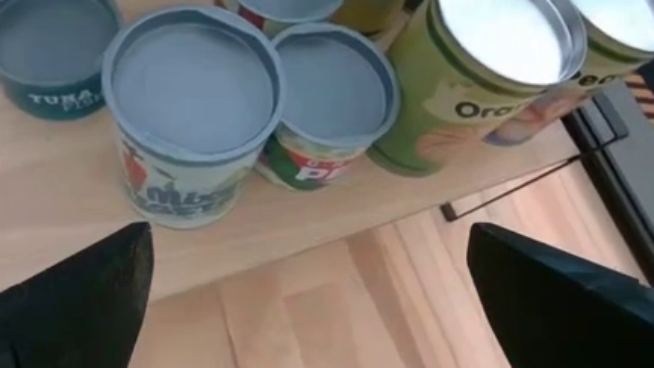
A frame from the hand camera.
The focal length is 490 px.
What's the z-distance of the point at 615,323 from the camera in mm? Format: JSON
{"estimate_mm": 74}

What's the z-distance of the point at 348,205 from the camera in mm? Format: JSON
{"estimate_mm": 263}

What's the z-distance of the point at 355,37 from the camera in mm? Format: JSON
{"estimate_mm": 230}

What's the z-distance of the point at 264,59 from the camera in mm? Format: JSON
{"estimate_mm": 181}

What's the z-distance of the point at 507,71 from the camera in mm? Format: JSON
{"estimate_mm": 197}

What's the z-distance of the point at 488,255 from the camera in mm? Format: JSON
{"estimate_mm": 105}

Estimate the true distance between the point at 507,71 and the point at 162,68. Measure in mm. Format: JSON
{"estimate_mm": 132}

